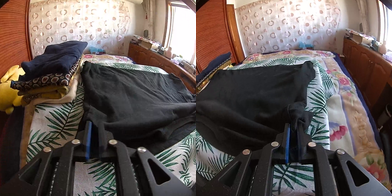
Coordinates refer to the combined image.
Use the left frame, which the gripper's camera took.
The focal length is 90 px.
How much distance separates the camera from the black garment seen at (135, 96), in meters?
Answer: About 0.222 m
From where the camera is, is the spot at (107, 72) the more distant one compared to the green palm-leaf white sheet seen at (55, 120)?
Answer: Yep
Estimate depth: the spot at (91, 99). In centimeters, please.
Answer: About 19.9 cm
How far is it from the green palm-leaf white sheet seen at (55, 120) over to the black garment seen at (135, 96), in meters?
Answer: About 0.192 m
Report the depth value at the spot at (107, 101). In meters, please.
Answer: About 0.188 m
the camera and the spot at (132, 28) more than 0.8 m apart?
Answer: Yep
